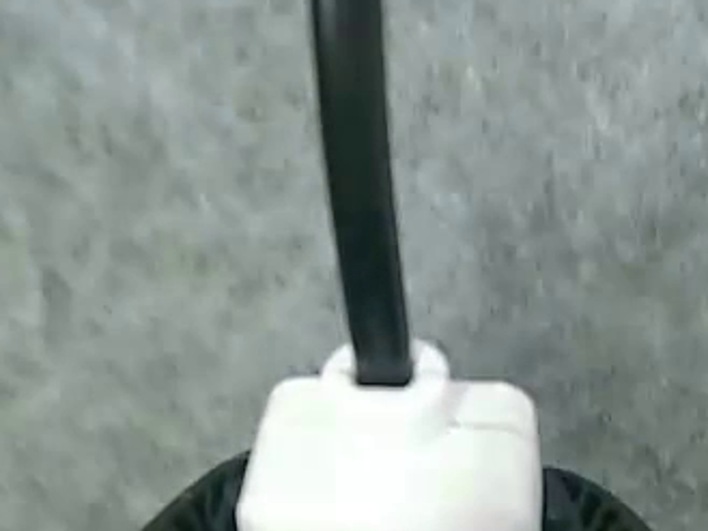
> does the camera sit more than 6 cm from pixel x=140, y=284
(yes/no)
Yes.
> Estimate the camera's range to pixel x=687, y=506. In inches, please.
6.3 in.
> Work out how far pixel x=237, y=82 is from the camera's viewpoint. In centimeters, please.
14.9 cm.
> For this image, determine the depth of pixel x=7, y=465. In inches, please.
5.2 in.
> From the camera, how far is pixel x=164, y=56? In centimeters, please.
14.6 cm.
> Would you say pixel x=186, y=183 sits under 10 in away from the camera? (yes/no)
Yes.
